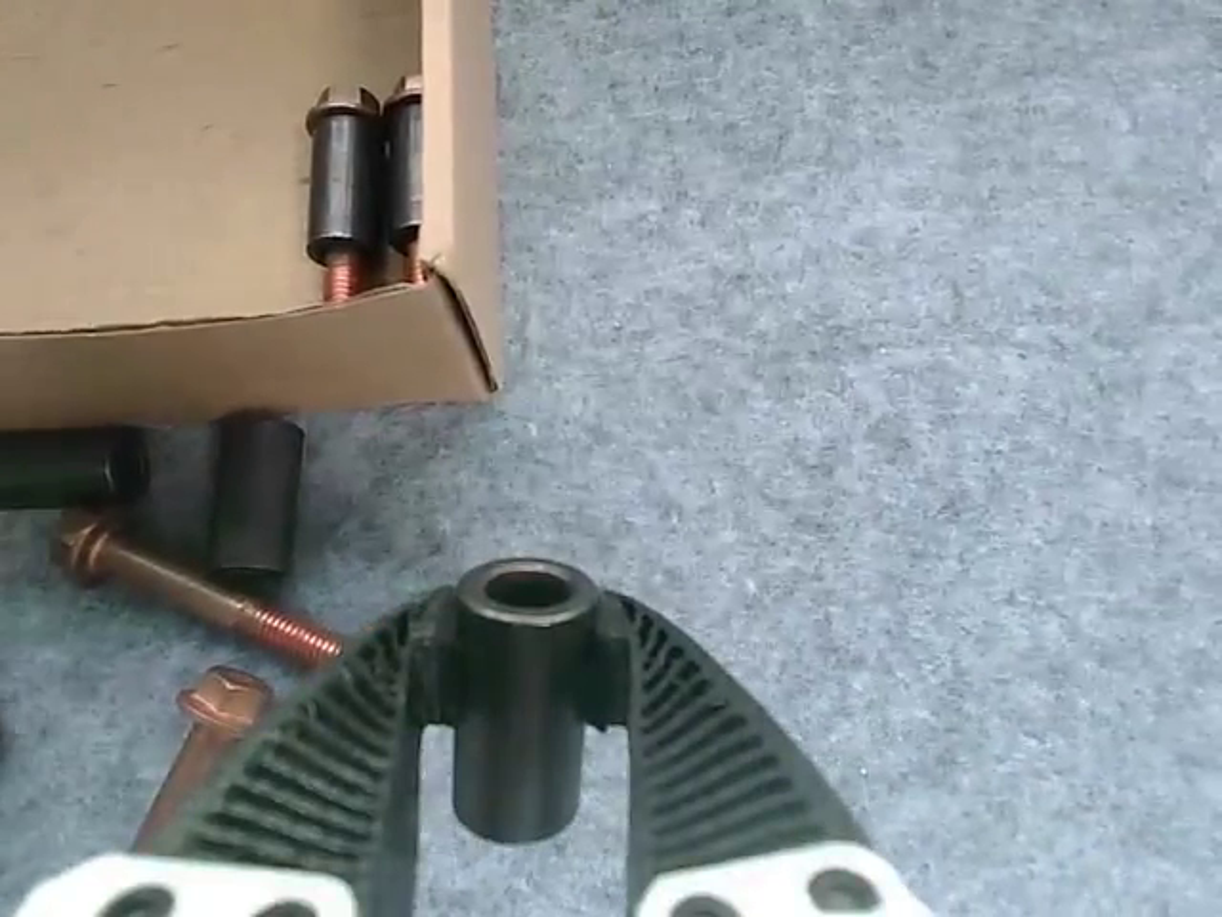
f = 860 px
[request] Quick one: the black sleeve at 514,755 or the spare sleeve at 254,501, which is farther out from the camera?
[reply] The spare sleeve
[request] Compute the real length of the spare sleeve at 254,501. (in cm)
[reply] Approx. 4.0 centimeters
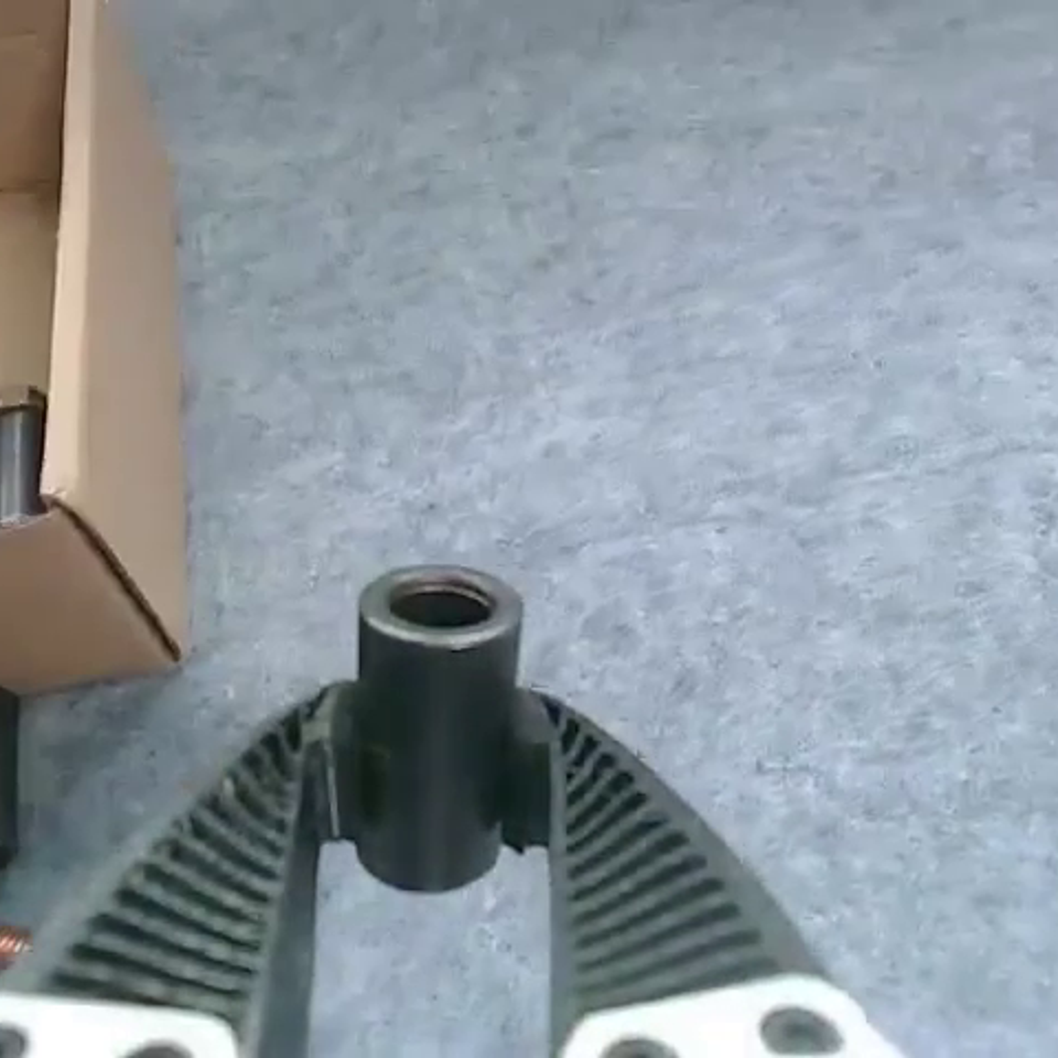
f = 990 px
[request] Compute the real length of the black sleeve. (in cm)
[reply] Approx. 3.9 centimeters
